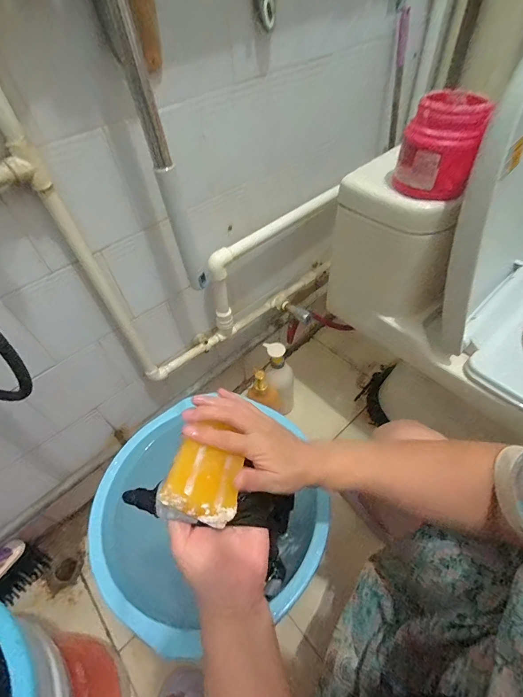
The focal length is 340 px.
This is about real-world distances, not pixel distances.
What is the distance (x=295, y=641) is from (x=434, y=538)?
1.493ft

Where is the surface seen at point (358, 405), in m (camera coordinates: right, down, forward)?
(0.287, 0.169, 0.993)

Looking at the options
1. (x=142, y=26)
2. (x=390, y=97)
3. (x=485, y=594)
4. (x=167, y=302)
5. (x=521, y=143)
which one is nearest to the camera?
(x=485, y=594)

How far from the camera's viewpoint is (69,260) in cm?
50.0

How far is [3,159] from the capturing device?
14.84 inches

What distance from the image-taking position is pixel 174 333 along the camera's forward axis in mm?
735

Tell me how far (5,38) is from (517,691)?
27.99 inches

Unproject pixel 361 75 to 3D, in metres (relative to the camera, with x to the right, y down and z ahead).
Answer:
(0.227, -0.623, 0.765)

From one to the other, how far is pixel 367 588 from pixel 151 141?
70.2 centimetres

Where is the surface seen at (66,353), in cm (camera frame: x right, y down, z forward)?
(-34.1, 0.8, 58.8)

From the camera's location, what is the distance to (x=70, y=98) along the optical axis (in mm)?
397

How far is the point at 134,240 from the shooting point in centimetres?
56.2

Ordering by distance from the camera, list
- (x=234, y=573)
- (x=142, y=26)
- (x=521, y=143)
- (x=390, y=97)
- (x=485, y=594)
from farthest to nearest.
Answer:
(x=390, y=97)
(x=521, y=143)
(x=142, y=26)
(x=485, y=594)
(x=234, y=573)

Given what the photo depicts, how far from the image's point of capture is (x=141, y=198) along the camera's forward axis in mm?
532

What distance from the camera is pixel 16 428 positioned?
0.59m

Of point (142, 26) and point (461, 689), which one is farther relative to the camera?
point (142, 26)

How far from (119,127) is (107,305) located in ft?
0.87

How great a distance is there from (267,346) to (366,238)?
35.3 centimetres

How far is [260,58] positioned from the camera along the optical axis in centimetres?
53.9

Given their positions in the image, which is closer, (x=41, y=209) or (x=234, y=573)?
(x=234, y=573)

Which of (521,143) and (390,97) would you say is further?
(390,97)

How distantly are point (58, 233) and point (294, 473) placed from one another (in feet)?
1.46

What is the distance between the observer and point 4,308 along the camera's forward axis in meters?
0.48
